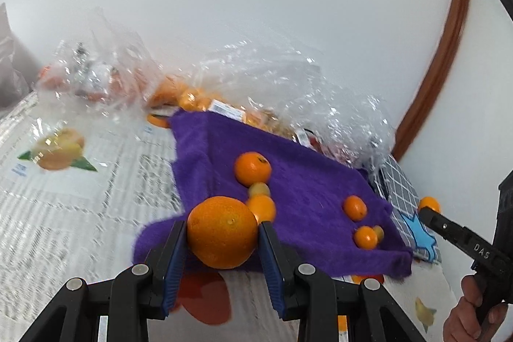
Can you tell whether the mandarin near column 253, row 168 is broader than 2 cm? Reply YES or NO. YES
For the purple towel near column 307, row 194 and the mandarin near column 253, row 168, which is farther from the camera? I think the purple towel.
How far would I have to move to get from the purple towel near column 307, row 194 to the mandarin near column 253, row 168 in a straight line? That's roughly 11.5 cm.
